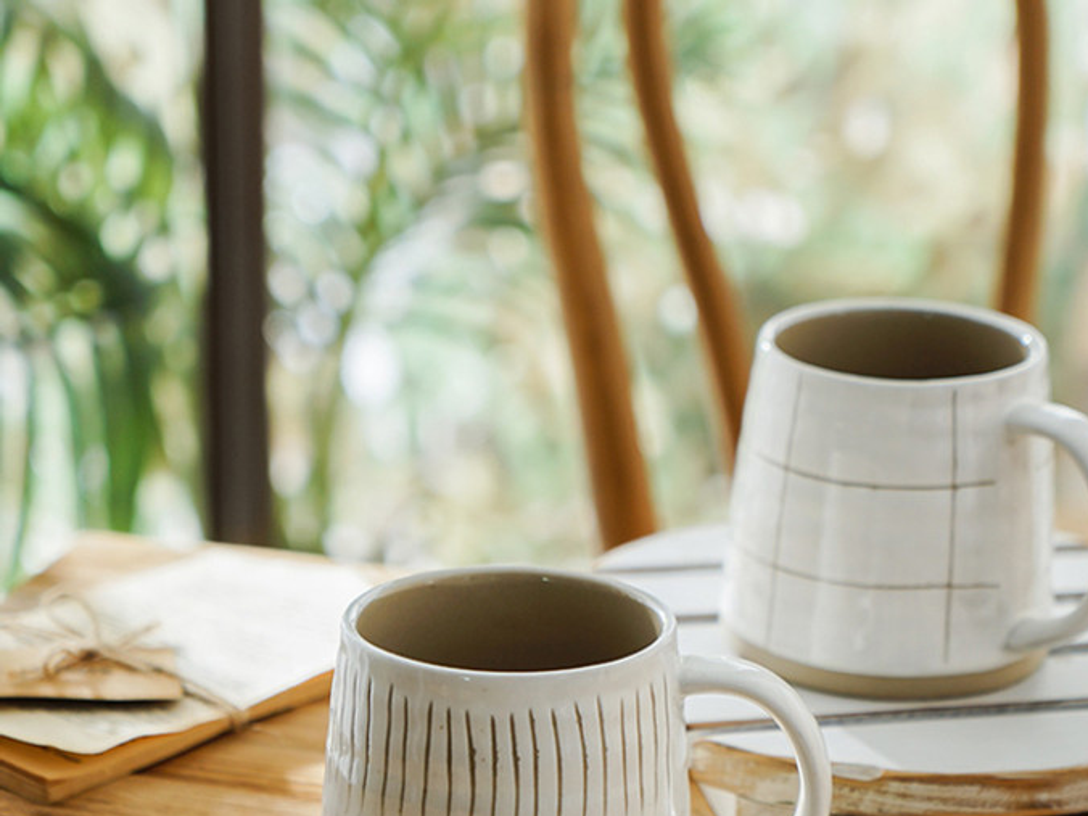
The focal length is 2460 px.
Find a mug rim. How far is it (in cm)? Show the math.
Position in the image: (494, 572)
Opposite edges: (343, 617), (675, 620)
Size in pixels = √((675 - 343)² + (620 - 617)²) = 332 px
Real size ≈ 8.8 cm
Distance = focal length × real size / size in pixels = 2460 × 8.8 / 332 = 65.2 cm
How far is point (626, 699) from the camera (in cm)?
62.1
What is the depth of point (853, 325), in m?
0.824
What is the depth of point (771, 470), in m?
0.779
